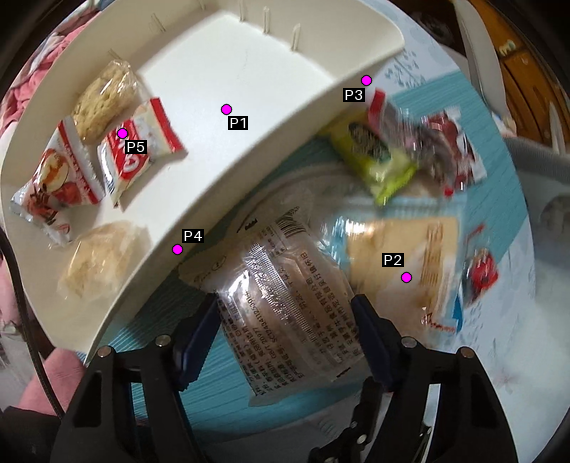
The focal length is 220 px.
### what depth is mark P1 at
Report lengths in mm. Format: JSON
{"result_mm": 146}

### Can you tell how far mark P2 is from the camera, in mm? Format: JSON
{"result_mm": 134}

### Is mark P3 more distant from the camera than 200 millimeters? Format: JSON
{"result": false}

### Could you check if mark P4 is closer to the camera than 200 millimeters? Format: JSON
{"result": true}

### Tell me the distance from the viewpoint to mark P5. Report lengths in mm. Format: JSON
{"result_mm": 131}

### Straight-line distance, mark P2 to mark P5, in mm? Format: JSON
{"result_mm": 250}

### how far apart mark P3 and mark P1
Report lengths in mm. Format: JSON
{"result_mm": 107}

